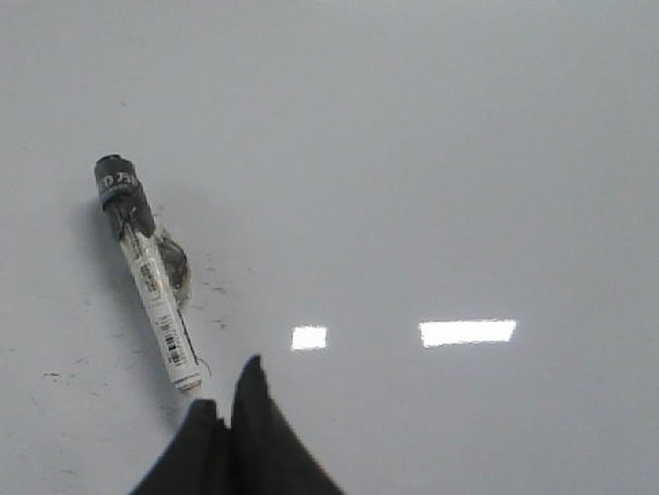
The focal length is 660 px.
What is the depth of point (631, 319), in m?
0.330
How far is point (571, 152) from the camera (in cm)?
34.5
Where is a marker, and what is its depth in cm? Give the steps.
Pixel: (122, 195)
Endpoints: (113, 156), (200, 376)
Apparent span = √((200 - 113)² + (376 - 156)²) = 237 px
Actual span ≈ 11.2 cm
Distance from the camera = focal length × actual span / apparent span = 660 × 11.2 / 237 = 31.2 cm
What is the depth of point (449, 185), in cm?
34.3
